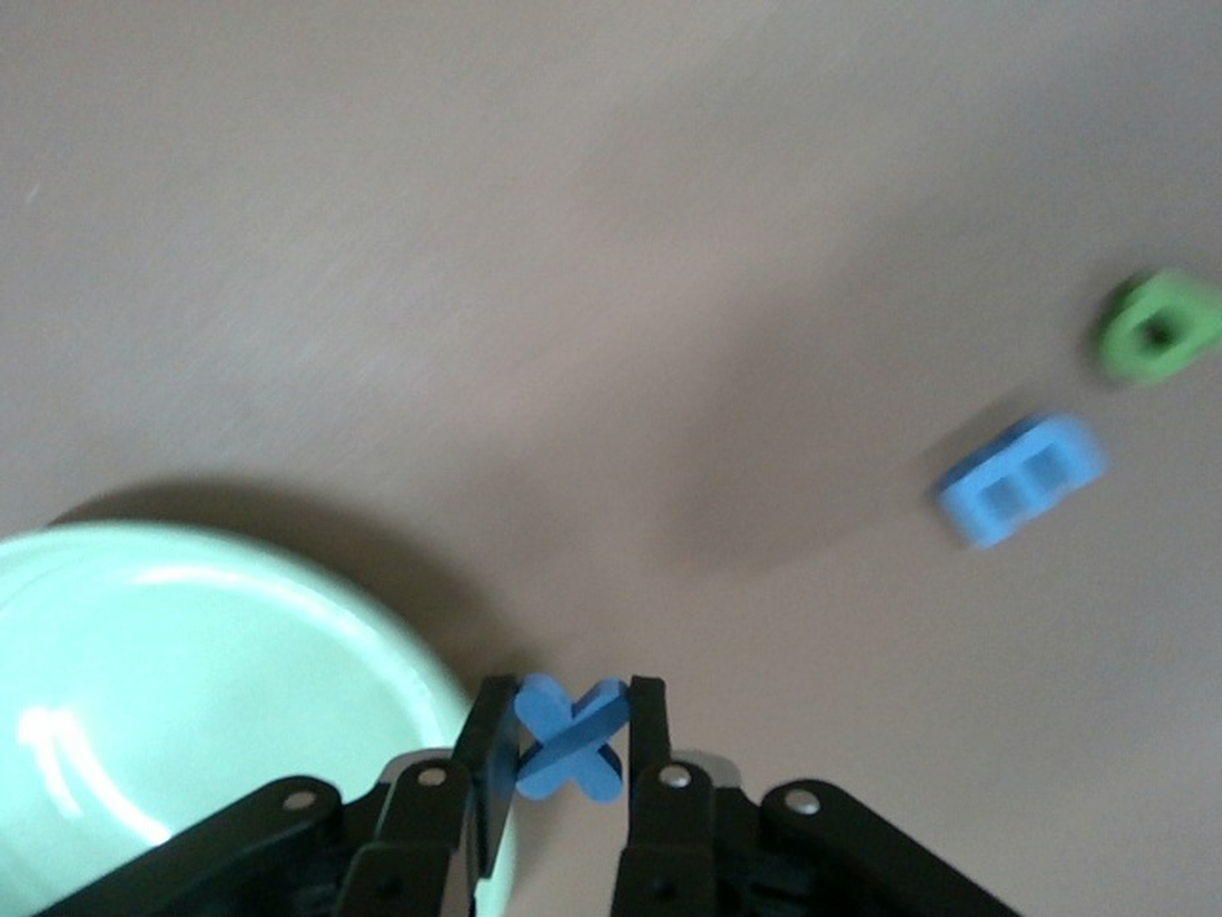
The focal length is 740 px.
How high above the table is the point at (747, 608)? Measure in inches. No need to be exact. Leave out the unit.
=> 0
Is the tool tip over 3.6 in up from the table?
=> No.
